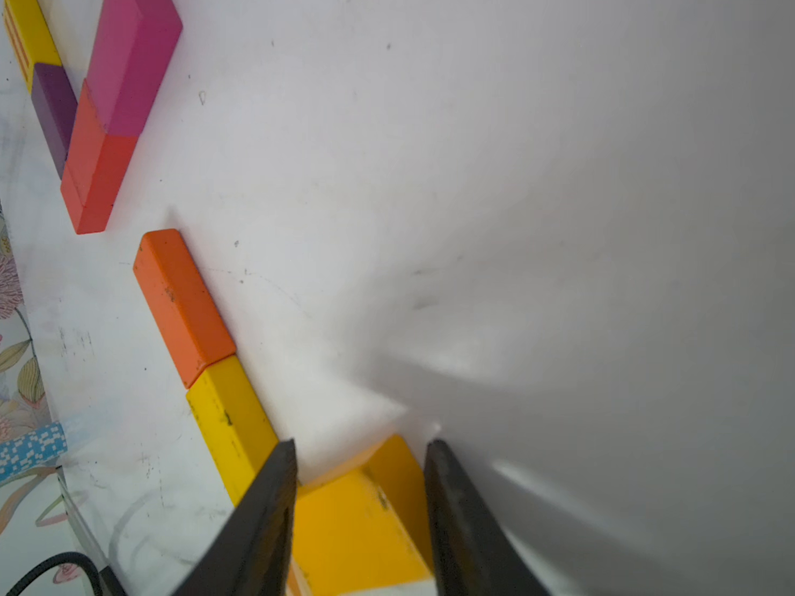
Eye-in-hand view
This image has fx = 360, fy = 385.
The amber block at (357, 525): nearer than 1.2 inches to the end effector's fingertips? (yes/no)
Yes
